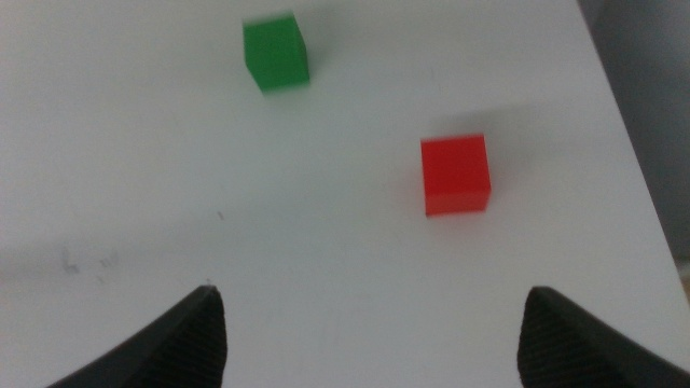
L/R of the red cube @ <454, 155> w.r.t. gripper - Right
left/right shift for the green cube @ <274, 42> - 0.073 m to the left
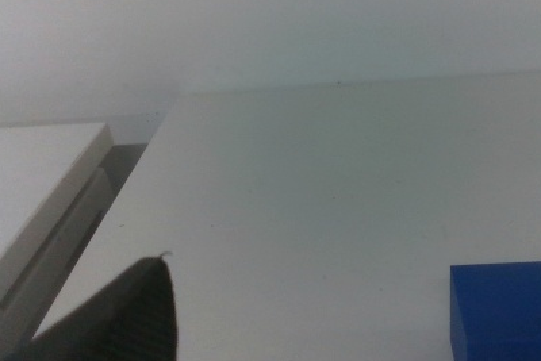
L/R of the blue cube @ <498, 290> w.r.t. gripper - Right
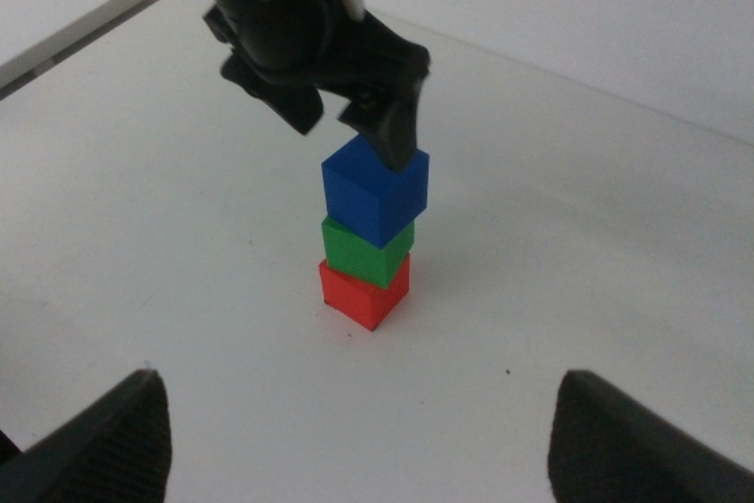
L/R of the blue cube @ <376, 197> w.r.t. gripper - Right
